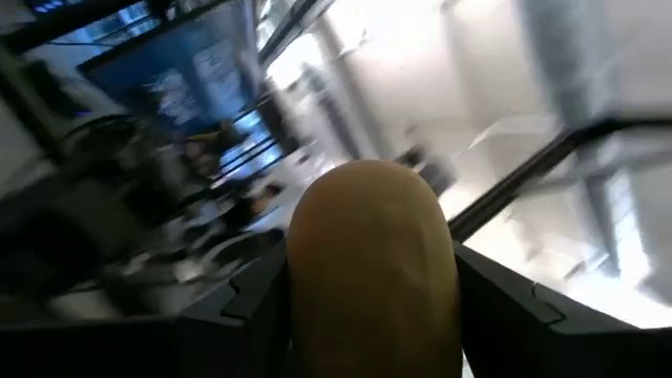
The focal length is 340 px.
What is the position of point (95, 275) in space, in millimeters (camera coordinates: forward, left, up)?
(232, 168, -57)

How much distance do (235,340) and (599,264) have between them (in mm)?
2564

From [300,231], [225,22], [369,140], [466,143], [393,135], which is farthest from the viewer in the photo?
[369,140]

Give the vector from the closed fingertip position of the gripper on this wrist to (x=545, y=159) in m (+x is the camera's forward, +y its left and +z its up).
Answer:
(0.495, -0.361, 0.079)

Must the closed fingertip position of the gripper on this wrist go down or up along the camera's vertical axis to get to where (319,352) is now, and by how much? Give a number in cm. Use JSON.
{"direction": "down", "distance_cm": 1.8}

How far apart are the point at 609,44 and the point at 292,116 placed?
292.1cm

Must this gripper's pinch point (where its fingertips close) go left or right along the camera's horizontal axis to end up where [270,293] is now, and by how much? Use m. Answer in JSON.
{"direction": "left", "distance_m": 0.025}

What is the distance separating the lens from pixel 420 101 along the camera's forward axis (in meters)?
2.809

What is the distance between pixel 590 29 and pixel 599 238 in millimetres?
1188

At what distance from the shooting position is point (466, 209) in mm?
583

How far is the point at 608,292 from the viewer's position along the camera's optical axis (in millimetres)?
2083

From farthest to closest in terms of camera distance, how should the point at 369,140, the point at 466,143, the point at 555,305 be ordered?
1. the point at 369,140
2. the point at 466,143
3. the point at 555,305

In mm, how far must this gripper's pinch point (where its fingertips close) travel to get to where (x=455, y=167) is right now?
3003

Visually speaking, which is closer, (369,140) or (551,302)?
(551,302)

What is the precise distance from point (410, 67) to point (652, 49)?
5.057ft

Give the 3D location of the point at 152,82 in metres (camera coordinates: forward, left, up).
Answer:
(0.845, 0.466, 0.276)

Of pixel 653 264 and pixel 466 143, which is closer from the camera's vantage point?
pixel 653 264

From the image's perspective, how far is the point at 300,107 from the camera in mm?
3916

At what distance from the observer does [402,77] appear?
281.1 centimetres

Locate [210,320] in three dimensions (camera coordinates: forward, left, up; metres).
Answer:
(0.059, 0.022, -0.022)

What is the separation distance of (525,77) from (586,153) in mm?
1664

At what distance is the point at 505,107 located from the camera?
7.279 feet

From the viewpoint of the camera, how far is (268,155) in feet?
12.060

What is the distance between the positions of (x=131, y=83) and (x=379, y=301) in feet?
3.032

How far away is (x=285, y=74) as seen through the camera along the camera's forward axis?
3919mm

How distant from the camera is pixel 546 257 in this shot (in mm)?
2491

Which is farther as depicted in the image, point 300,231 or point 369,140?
point 369,140
